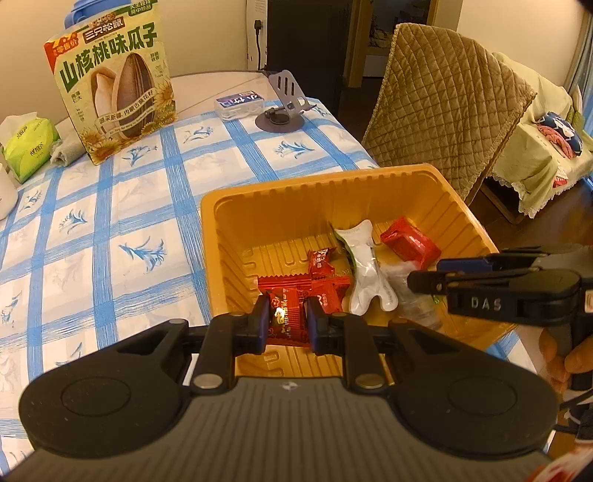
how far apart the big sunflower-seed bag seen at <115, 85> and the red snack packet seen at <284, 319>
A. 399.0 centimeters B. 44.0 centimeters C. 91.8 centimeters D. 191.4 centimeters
B. 44.0 centimeters
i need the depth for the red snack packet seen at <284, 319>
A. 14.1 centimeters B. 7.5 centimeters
A. 14.1 centimeters
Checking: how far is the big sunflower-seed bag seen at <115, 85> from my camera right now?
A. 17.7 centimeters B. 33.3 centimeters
B. 33.3 centimeters
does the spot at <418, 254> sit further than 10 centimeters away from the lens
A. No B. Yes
B. Yes
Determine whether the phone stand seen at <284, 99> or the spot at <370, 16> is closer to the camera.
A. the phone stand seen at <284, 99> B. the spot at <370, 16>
A. the phone stand seen at <284, 99>
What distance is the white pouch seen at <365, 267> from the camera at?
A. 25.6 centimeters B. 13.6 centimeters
A. 25.6 centimeters
